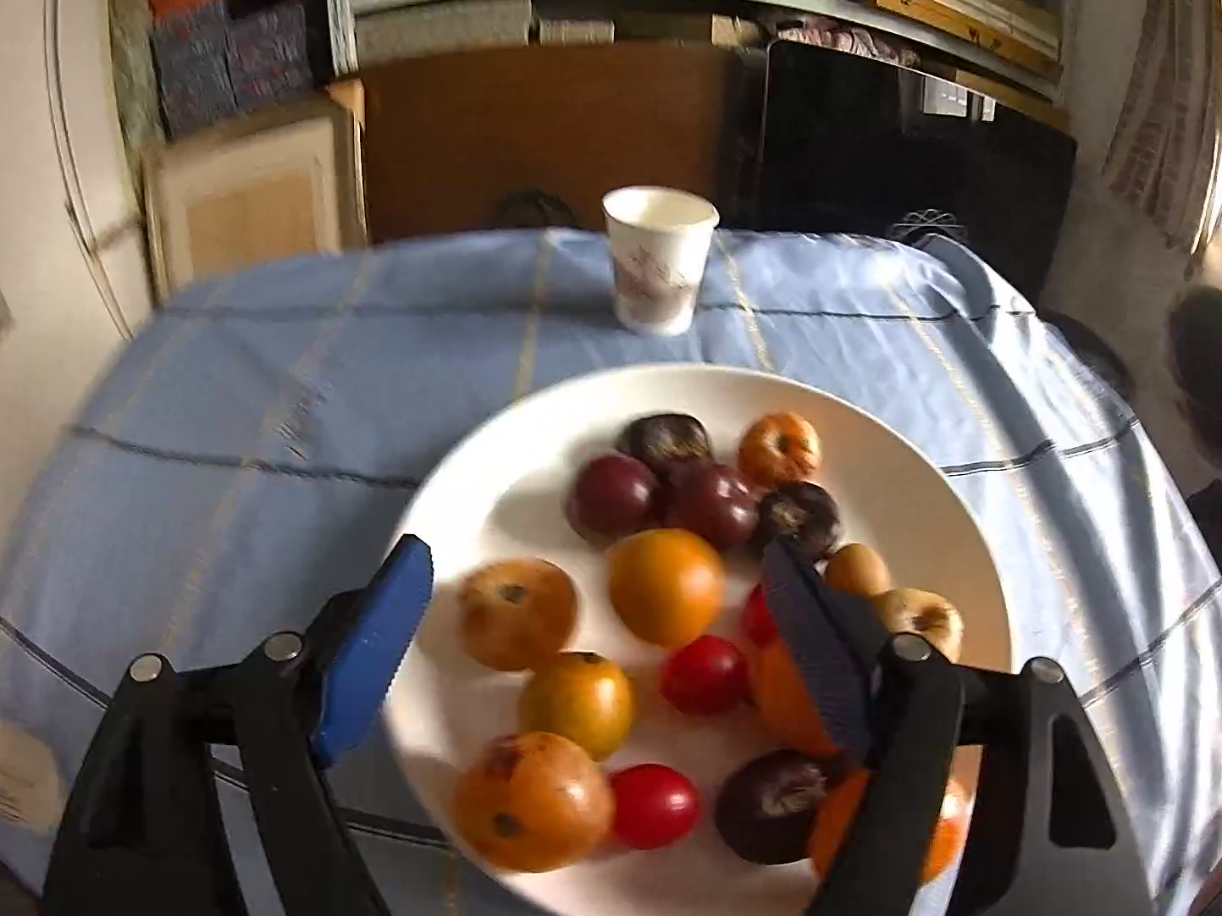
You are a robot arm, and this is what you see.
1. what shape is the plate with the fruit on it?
the plate is round.
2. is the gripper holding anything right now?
no, its jaws are open and there's nothing gripped between them.
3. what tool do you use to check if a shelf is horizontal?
a spirit level
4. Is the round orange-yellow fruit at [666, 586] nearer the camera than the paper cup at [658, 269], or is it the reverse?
The round orange-yellow fruit.
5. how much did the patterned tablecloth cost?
i can't tell what the tablecloth cost from a photo.
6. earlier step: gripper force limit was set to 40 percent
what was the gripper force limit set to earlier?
it was set to 40 percent.
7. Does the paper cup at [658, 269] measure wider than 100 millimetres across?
No.
